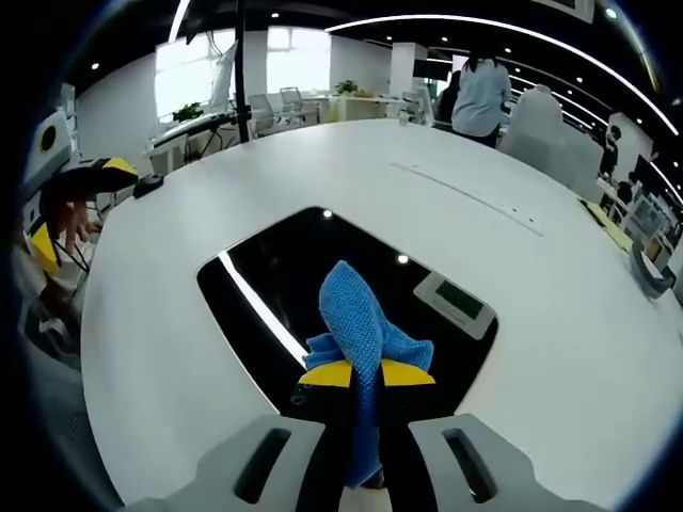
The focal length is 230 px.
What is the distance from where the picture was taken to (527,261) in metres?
0.210

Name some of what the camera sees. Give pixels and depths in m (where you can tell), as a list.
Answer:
- flat rectangular mirror (320, 288)
- blue cleaning cloth (361, 331): 0.106 m
- round white table (534, 192): 0.391 m

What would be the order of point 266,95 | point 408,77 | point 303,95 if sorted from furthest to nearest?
point 408,77, point 303,95, point 266,95

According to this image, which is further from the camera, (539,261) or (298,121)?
(298,121)

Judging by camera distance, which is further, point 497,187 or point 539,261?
point 497,187

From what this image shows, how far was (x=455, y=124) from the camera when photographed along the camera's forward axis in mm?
1494

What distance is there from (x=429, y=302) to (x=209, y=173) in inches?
18.78

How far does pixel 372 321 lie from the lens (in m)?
0.113

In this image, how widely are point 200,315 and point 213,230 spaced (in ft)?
0.401

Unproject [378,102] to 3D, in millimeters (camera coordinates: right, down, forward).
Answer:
(440, -2890, 3378)

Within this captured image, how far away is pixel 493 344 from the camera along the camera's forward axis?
5.30 inches

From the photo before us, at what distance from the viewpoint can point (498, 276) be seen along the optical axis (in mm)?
192

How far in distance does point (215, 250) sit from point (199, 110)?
9.122 feet

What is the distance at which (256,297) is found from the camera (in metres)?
0.161

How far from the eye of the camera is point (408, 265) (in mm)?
192

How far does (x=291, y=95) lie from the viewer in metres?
3.095

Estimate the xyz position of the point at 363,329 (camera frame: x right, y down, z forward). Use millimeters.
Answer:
(4, 34, 107)

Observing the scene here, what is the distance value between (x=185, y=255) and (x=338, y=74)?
230.88 inches
